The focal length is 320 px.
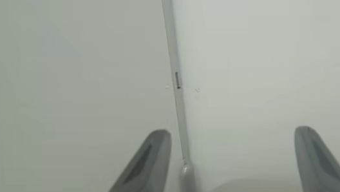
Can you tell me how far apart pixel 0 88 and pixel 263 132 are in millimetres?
454

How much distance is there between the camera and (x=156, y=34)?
2.102ft

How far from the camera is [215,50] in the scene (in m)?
0.654

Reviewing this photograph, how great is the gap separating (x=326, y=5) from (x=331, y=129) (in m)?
0.229

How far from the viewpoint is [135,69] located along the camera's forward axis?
59.6 centimetres

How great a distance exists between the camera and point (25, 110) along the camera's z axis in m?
0.441

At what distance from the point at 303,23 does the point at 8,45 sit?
43.8 cm

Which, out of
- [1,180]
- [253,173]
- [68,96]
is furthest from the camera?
[253,173]

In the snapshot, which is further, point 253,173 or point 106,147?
point 253,173

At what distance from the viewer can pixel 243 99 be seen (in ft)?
2.125

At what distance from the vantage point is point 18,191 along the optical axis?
0.438m

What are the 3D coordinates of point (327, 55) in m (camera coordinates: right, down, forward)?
(0.275, -0.074, 0.522)

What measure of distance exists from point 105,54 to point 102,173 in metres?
0.194

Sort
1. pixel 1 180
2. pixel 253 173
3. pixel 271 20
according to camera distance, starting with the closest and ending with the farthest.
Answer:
pixel 1 180
pixel 271 20
pixel 253 173

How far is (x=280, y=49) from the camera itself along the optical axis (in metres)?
0.571

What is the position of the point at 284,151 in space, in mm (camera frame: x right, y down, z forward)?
(236, 114, 626)

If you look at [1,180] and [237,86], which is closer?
[1,180]

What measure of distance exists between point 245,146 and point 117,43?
33.6cm

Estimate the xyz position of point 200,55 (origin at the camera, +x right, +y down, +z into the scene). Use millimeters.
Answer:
(64, -86, 677)

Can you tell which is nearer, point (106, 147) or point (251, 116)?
point (106, 147)

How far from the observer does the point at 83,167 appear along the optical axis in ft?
1.705

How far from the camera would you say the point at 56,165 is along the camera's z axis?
0.481 meters

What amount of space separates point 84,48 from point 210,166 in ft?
1.326
